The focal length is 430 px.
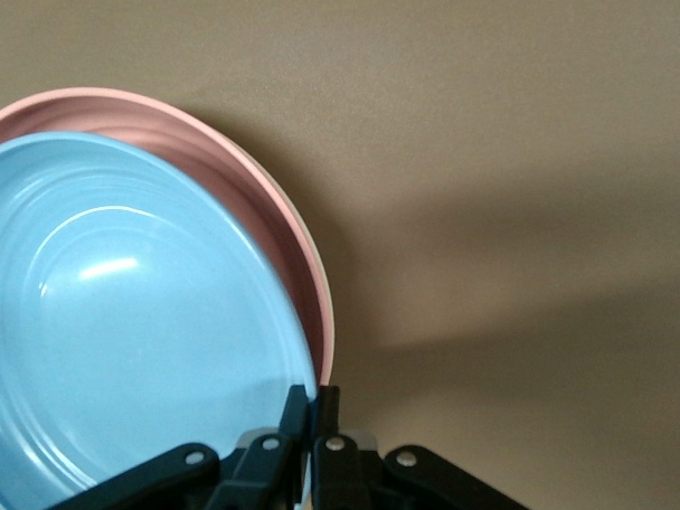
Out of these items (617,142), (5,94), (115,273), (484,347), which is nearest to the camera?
(115,273)

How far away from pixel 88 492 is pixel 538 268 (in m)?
0.18

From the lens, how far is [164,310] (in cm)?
15.5

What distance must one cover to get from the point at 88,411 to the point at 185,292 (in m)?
0.07

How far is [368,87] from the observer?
0.622 feet

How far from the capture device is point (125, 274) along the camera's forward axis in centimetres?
15.4

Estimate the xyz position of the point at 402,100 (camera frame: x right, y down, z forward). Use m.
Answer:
(0.027, -0.068, 0.188)

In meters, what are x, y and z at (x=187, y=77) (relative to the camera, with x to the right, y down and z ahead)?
(-0.072, -0.084, 0.204)

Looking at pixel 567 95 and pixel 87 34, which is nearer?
pixel 567 95

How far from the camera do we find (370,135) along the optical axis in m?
0.19

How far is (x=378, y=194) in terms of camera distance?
197 millimetres

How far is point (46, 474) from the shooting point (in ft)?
0.55

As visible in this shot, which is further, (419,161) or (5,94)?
(5,94)

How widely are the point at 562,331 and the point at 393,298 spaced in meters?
0.08

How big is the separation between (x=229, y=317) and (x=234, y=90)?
0.366 feet

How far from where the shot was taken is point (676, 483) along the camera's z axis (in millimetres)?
195

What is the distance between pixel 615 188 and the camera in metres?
0.18

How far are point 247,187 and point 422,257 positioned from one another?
8.6 cm

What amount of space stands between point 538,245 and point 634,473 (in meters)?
0.12

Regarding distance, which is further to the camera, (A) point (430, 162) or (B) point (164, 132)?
(A) point (430, 162)

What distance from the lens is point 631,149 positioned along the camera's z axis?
0.573 ft

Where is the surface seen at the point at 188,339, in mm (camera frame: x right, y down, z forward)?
(-54, 30, 154)

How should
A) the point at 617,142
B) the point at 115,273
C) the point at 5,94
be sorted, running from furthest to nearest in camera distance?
the point at 5,94 → the point at 617,142 → the point at 115,273
